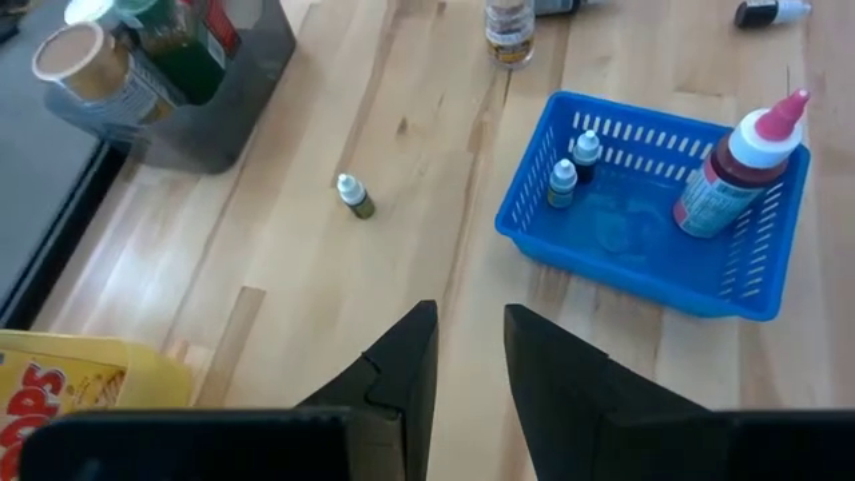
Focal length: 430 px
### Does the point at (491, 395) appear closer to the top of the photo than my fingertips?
No.

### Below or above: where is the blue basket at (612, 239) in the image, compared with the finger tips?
The blue basket at (612, 239) appears above the finger tips in the image.

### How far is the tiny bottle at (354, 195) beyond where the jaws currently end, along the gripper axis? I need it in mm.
220 millimeters forward.

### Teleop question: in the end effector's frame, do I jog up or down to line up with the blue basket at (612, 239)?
You'd move down.

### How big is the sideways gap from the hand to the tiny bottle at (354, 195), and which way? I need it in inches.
I'd say 3 inches to the left.

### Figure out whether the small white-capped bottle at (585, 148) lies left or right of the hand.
Right, no doubt.

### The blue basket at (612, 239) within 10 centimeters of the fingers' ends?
no

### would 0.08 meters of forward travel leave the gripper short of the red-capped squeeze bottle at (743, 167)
yes

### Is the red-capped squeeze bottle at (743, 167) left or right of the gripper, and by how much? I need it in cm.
15 centimeters to the right, roughly.

